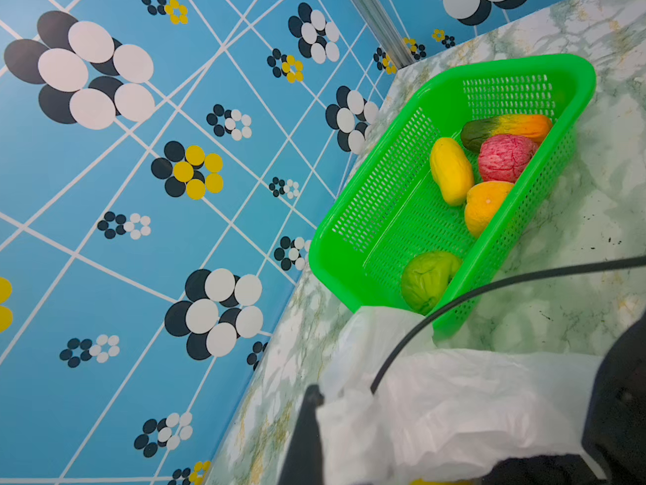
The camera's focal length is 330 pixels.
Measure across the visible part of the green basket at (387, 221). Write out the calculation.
Physical size ~ 24.9 cm
Edges: (388, 129), (526, 225)
Size in the image = sqrt((526 - 388)**2 + (225 - 129)**2) = 168 px
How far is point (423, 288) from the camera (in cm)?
36.9
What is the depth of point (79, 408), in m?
0.470
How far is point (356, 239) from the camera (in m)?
0.548
